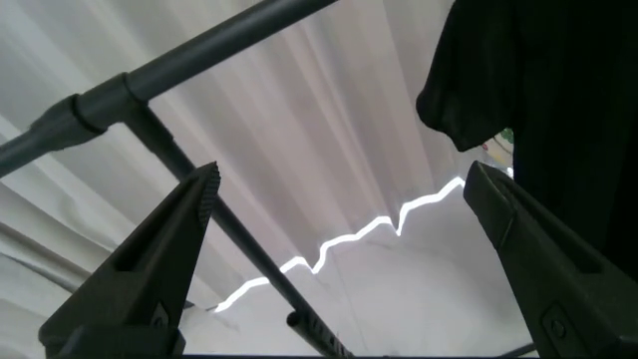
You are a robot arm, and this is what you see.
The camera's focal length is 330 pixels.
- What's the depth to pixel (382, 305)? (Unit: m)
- Roughly 1.231 m from the viewpoint.
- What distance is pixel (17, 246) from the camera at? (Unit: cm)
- Its depth is about 108.6 cm.
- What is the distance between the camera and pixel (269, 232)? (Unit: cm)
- The camera is 139.4 cm from pixel (269, 232).
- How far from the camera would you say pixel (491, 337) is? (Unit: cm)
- Depth: 100.8 cm.
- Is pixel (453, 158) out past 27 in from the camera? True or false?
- true
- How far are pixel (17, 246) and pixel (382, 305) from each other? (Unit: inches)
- I get 51.4 in.
